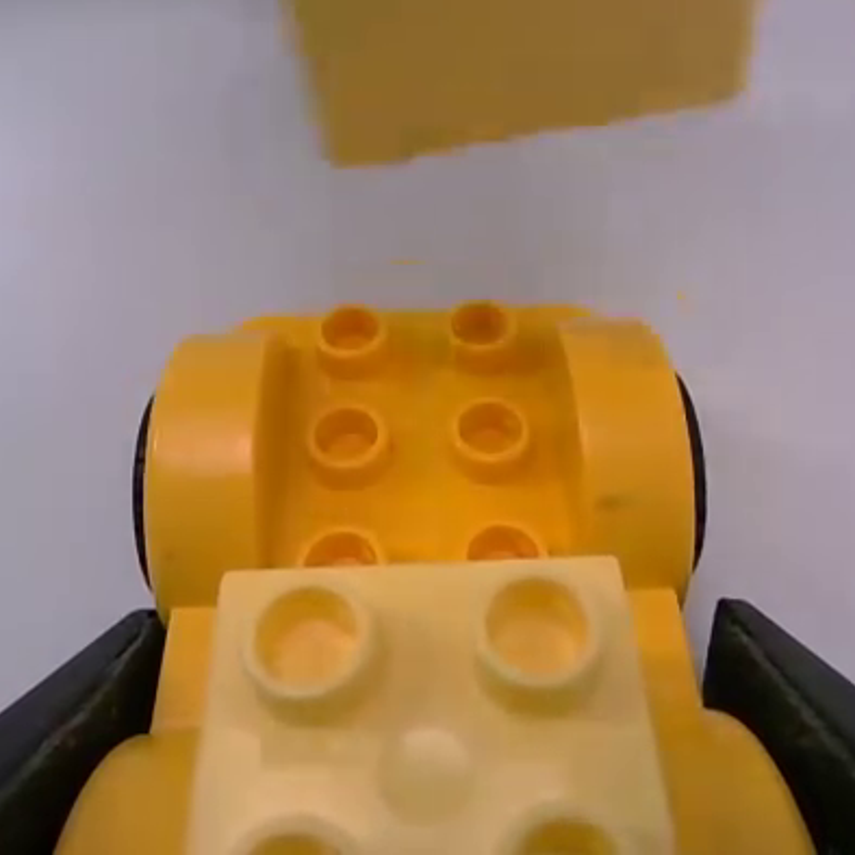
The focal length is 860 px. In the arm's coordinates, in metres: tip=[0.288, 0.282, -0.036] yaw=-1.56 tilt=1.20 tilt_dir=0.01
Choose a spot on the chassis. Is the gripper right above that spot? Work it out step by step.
Chassis: at (209, 467)
Spot straight below the gripper: (442, 656)
Error right in the picture ≈ -0.022 m
Error up in the picture ≈ 0.008 m
Picture right, in the arm's axes = (cos(yaw), sin(yaw)) = (cos(-1.56), sin(-1.56)) = (0.011, -1.000)
Picture up, in the arm's axes = (-sin(yaw), cos(yaw)) = (1.000, 0.011)
Move = error right * picture right + error up * picture up = -0.022 * (0.011, -1.000) + 0.008 * (1.000, 0.011) = (0.008, 0.022) m
Target = tip + move = (0.288, 0.282) + (0.008, 0.022) = (0.296, 0.304) m
Distance to move = sqrt(0.008^2 + 0.022^2) = 0.023 m
Lined up (within 0.02 m)? 0.023 >= 0.02, so no
